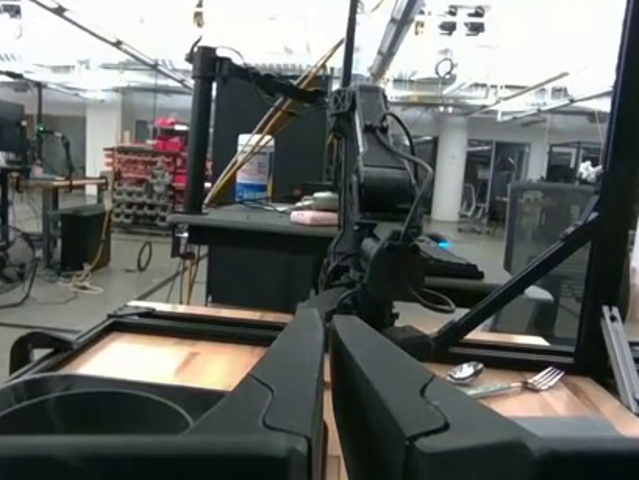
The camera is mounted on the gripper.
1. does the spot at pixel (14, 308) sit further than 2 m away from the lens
yes
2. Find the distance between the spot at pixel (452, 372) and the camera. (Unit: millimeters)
748
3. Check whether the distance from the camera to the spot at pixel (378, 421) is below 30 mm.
no
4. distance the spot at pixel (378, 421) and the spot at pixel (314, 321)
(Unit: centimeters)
3.3
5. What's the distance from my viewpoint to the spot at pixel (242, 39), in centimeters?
473.6
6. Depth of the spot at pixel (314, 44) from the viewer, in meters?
4.711
